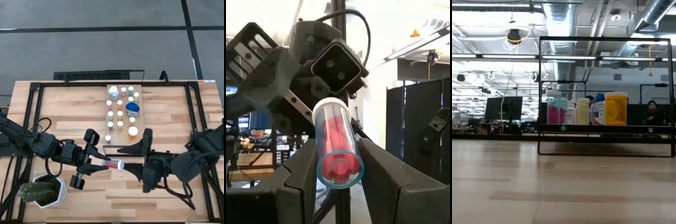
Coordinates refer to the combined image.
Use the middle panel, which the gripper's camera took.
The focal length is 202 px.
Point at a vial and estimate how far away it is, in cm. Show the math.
Location: (335, 142)
Edge pixels: (316, 144), (357, 142)
Apparent span = sqrt((357 - 316)^2 + (144 - 142)^2) = 41 px
True span ≈ 2.0 cm
Distance from the camera = focal length * true span / apparent span = 202 * 2.0 / 41 = 9.9 cm
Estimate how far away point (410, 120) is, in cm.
266.8
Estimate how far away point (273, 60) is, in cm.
18.4
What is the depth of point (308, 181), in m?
0.07
